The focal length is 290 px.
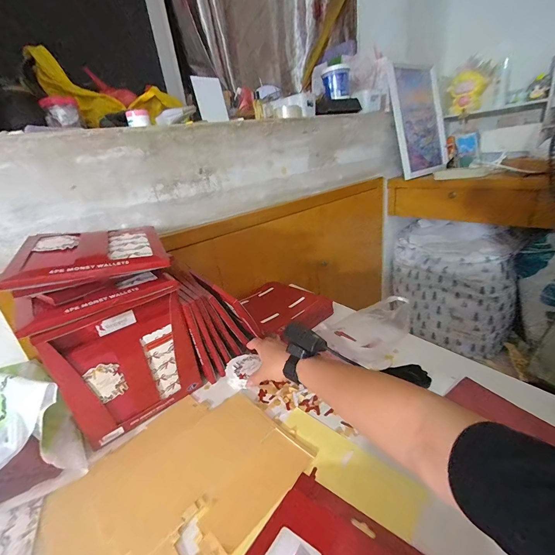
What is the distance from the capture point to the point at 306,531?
336mm

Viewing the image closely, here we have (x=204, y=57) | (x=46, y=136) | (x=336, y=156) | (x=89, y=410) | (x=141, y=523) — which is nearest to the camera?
(x=141, y=523)

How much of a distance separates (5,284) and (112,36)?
1.471 meters

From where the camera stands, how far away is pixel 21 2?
49.04 inches

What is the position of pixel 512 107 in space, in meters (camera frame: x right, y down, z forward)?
(1.019, -0.737, 1.254)

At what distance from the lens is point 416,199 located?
1267mm

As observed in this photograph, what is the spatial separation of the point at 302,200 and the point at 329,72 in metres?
0.554

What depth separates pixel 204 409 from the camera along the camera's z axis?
0.541 meters

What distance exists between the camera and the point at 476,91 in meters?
1.391

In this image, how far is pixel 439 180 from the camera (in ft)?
3.804

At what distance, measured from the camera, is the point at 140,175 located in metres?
0.672

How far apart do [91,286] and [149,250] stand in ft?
0.305

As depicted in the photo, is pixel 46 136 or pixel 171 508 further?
pixel 46 136

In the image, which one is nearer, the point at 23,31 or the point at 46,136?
the point at 46,136

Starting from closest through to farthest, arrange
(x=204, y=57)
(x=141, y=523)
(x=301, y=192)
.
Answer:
(x=141, y=523) < (x=301, y=192) < (x=204, y=57)

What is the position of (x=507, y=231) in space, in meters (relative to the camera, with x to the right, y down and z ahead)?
(0.898, -0.179, 1.130)

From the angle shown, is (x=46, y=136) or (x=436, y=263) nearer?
(x=46, y=136)

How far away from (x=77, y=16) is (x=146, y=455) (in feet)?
5.708

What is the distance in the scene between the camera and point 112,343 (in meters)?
0.462

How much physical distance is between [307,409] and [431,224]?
3.718ft

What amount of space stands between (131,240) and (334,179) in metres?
0.840

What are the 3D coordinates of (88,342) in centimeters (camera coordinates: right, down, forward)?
(-28.6, 9.8, 43.9)

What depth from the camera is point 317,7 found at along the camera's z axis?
1.433m
